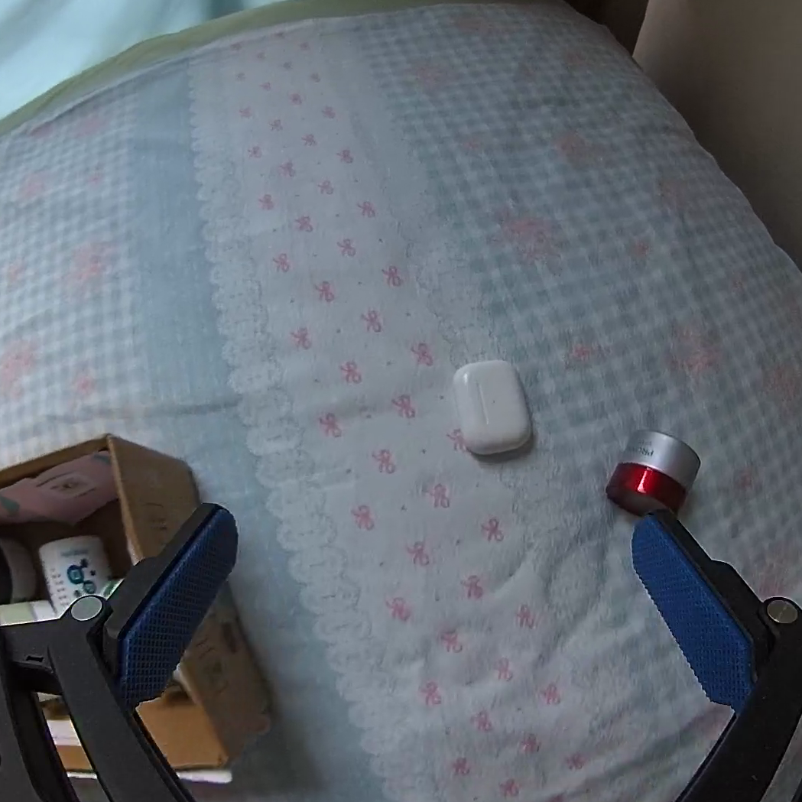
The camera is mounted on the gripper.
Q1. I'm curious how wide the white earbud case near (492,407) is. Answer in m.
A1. about 0.045 m

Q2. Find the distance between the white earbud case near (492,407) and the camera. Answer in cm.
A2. about 28.9 cm

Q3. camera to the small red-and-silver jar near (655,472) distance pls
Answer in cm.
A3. about 25.5 cm

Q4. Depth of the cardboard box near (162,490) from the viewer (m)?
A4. about 0.216 m

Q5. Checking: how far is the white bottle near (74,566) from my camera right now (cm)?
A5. about 20.5 cm

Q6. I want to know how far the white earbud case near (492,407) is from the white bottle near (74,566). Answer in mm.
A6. about 284 mm

